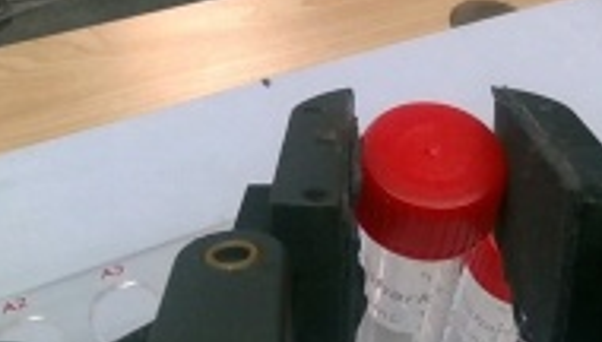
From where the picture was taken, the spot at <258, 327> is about 63 mm away.
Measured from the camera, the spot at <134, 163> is 302 mm away.
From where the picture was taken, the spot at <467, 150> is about 103 mm away.
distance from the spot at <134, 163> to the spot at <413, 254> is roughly 221 mm
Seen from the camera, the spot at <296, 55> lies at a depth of 382 mm.
